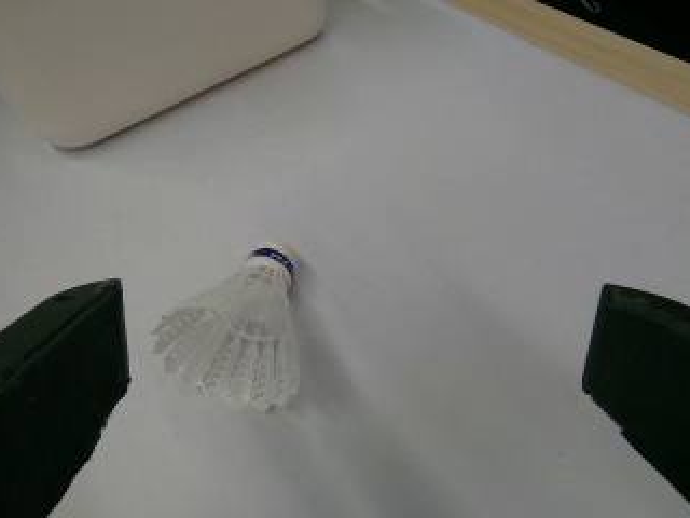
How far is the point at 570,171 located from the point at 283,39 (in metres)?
0.223

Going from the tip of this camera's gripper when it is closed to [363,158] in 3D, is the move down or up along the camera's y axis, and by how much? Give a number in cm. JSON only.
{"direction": "up", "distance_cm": 7.1}

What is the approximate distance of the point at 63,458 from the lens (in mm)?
66

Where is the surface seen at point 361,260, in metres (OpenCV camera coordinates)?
(0.008, 0.001, 0.255)

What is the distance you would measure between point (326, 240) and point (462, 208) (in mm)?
81

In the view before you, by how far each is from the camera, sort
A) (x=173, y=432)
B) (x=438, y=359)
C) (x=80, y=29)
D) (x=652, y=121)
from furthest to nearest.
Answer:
(x=652, y=121), (x=80, y=29), (x=438, y=359), (x=173, y=432)

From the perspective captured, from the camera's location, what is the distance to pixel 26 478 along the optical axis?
0.189ft

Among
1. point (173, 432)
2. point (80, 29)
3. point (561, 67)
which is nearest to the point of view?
point (173, 432)

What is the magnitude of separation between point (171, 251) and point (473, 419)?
6.97 inches

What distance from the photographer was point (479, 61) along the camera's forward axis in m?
0.365

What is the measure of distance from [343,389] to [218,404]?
57 mm

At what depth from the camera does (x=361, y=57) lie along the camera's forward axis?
0.371 metres

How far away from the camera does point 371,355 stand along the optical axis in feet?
0.726

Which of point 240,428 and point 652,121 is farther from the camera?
point 652,121

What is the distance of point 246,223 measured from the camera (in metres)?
0.270

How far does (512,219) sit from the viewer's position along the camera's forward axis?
27.2 cm

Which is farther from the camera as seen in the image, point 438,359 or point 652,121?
point 652,121

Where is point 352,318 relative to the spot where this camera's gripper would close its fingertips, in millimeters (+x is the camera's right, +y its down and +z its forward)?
(4, 23, 120)

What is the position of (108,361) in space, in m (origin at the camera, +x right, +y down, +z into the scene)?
(-0.041, 0.018, 0.078)

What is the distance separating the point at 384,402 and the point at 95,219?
201 millimetres

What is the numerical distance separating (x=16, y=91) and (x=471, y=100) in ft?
0.959

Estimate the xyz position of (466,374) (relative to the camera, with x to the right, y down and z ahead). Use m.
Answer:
(0.054, 0.052, 0.216)

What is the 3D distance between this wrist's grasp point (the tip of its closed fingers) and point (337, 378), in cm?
11.2

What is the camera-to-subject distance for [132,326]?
0.755 ft

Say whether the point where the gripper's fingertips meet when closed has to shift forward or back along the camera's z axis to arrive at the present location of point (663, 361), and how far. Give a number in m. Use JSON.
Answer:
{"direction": "back", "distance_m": 0.035}

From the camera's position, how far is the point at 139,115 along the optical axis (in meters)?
0.314

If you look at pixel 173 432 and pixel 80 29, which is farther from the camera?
pixel 80 29
